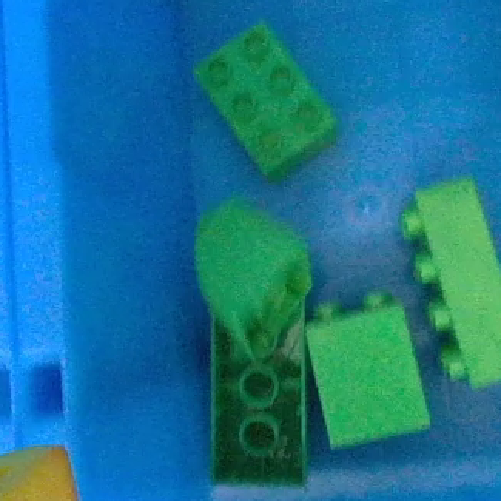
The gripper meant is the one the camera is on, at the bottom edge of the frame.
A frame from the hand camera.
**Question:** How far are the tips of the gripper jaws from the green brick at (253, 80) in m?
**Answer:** 0.148 m

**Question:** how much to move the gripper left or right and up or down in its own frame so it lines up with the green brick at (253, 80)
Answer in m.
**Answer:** 0.016 m left; 0.033 m up

